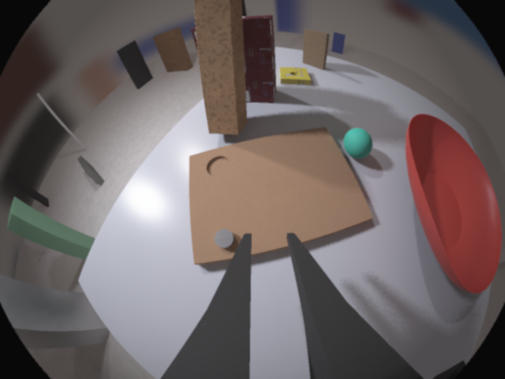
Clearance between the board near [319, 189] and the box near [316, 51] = 24 centimeters
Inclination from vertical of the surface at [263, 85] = 0 degrees
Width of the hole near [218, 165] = 3 centimeters
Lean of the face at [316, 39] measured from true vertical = 0 degrees
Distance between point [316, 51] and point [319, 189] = 35 centimeters
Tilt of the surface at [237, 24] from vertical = 0 degrees
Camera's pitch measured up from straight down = 28 degrees
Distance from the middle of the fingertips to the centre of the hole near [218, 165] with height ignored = 11 centimeters
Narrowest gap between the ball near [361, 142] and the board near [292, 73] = 16 centimeters
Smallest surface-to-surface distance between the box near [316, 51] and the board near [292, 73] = 5 centimeters
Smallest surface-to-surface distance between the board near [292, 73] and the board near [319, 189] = 14 centimeters
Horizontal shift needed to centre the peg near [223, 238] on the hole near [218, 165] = 9 centimeters
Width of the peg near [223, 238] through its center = 2 centimeters
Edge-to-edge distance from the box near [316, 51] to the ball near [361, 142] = 25 centimeters
